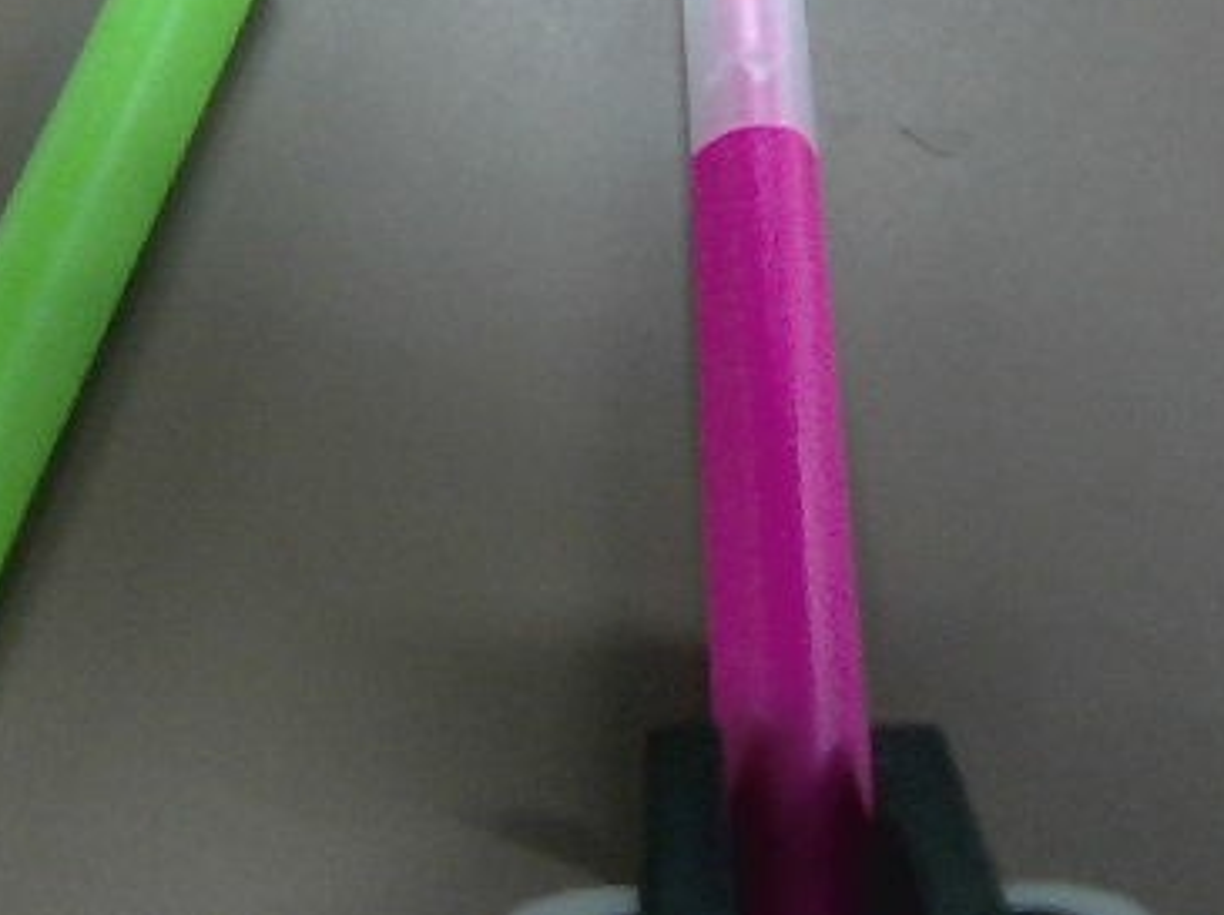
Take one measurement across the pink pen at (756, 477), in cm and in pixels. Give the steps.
Physical span ≈ 1.4 cm
Opposite edges: (707, 482), (844, 470)
Span in pixels = √((844 − 707)² + (482 − 470)²) = 138 px
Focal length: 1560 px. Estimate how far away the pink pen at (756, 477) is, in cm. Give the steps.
Distance from the camera = focal length × physical span ÷ span in pixels = 1560 × 1.4 ÷ 138 = 15.8 cm
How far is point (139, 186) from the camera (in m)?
0.18
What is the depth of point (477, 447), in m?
0.18
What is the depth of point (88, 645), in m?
0.17
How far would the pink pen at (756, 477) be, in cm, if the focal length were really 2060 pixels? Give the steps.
Distance from the camera = focal length × physical span ÷ span in pixels = 2060 × 1.4 ÷ 138 = 20.9 cm
